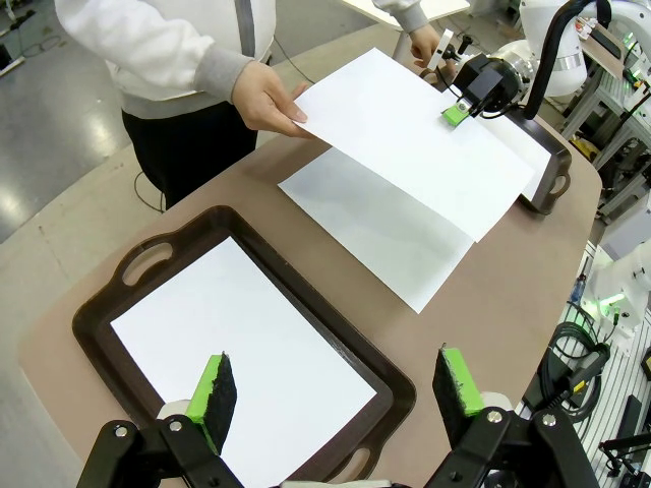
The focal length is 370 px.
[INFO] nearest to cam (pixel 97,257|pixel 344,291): Pixel 344,291
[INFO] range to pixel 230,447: 0.39 metres
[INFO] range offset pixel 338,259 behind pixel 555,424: 0.46 metres
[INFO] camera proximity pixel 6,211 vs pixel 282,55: Pixel 6,211
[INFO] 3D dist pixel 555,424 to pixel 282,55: 2.30 metres
